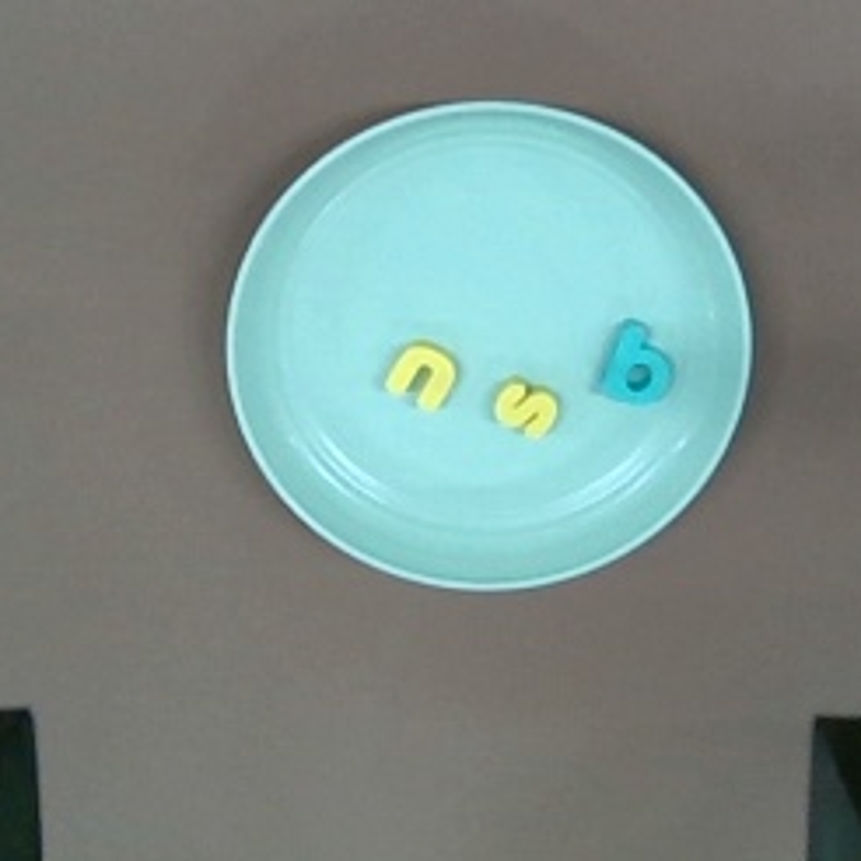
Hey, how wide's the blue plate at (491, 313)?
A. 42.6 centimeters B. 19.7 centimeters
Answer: B
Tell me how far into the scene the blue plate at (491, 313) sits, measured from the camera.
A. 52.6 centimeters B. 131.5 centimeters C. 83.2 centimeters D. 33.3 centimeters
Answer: A
